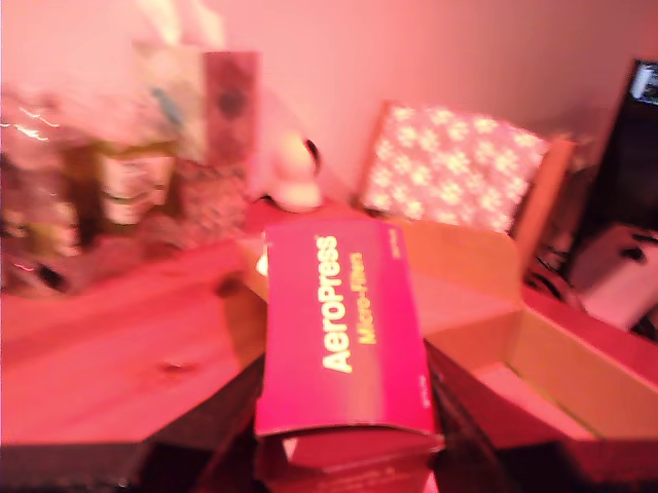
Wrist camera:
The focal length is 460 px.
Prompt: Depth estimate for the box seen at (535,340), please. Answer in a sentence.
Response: In camera coordinates, the box seen at (535,340) has a depth of 406 mm.

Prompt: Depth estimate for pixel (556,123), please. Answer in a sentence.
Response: In camera coordinates, pixel (556,123) has a depth of 1242 mm.

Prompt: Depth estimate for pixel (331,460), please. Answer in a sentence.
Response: In camera coordinates, pixel (331,460) has a depth of 88 mm.

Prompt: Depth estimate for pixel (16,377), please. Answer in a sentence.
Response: In camera coordinates, pixel (16,377) has a depth of 375 mm.

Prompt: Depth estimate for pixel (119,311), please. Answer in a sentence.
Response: In camera coordinates, pixel (119,311) has a depth of 467 mm.

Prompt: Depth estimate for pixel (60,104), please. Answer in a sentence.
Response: In camera coordinates, pixel (60,104) has a depth of 471 mm.

